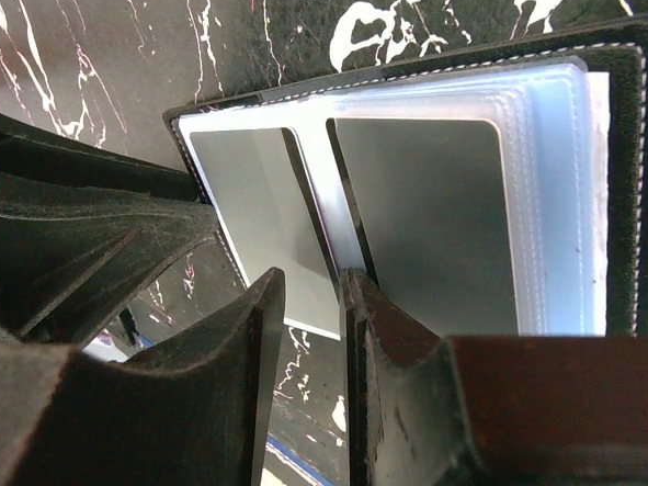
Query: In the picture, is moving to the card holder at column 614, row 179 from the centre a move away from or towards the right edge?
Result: Towards
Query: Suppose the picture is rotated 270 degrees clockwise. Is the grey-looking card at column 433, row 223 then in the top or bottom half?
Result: Top
